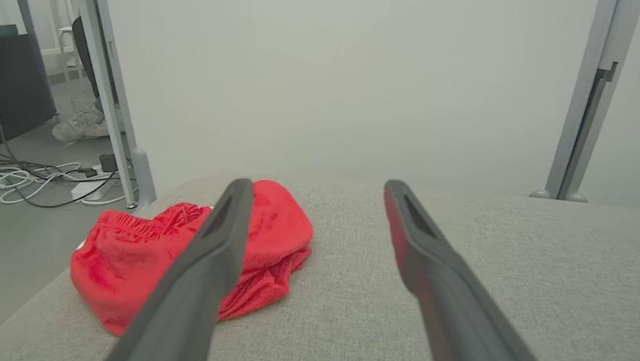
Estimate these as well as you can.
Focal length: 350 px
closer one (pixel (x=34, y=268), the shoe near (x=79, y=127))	pixel (x=34, y=268)
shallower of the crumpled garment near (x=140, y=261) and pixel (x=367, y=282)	the crumpled garment near (x=140, y=261)
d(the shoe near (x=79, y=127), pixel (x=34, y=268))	0.91 m
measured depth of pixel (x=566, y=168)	0.68 m
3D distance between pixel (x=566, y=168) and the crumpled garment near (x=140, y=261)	0.76 m
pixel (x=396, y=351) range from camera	0.23 m
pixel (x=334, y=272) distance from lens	0.30 m
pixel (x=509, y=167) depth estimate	0.69 m
